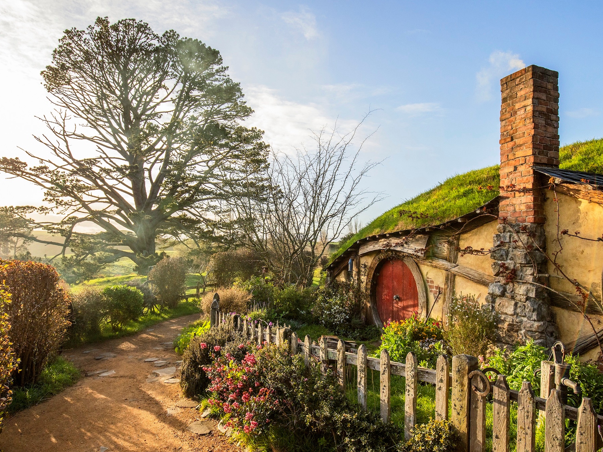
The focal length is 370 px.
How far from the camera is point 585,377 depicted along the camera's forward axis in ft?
13.6

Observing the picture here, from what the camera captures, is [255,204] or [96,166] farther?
[96,166]

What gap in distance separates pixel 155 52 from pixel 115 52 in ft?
6.10

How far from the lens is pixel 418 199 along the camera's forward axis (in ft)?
36.0

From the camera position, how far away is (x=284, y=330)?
5270mm

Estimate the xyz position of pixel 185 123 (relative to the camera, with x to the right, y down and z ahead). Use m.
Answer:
(-6.03, -5.33, 19.12)

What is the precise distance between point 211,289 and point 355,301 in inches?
319

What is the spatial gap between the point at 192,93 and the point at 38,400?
56.0ft

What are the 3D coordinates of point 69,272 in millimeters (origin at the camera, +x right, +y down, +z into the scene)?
(-10801, 2151, 17035)

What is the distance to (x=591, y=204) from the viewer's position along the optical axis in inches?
208

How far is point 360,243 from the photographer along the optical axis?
406 inches

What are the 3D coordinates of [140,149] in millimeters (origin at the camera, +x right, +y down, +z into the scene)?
(-7666, -3618, 17451)

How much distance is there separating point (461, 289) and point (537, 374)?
9.74 feet

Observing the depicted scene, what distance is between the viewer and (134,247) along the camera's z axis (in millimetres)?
18576

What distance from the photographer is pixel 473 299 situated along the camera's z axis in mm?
6690

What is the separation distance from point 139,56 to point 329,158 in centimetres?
1320

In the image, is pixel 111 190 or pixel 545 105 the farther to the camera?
pixel 111 190

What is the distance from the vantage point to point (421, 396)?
5.21m

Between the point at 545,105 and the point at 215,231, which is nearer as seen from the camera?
the point at 545,105

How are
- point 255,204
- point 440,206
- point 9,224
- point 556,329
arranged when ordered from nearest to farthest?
point 556,329, point 440,206, point 255,204, point 9,224

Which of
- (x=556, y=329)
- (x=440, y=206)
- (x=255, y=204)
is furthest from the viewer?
(x=255, y=204)

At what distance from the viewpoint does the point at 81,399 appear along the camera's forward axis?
6.17 m

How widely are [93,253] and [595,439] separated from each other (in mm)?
19279
